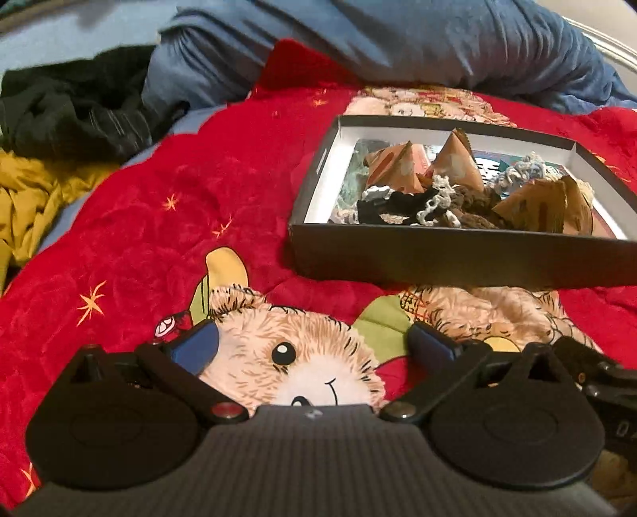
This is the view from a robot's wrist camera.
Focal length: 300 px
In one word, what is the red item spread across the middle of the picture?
Blanket
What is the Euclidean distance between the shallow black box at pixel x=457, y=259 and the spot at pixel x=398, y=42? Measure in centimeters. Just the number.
53.6
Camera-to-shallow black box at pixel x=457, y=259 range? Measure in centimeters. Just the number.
14.7
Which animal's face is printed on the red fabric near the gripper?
A teddy bear
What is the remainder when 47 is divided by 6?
The remainder is 5.
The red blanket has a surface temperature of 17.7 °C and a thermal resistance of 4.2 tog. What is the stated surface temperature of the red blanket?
The stated surface temperature of the red blanket is 17.7 °C.
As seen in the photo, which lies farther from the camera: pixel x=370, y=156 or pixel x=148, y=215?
pixel x=370, y=156
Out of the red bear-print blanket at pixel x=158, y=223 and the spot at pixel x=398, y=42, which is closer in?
red bear-print blanket
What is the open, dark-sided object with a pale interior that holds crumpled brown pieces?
It is a shallow box.
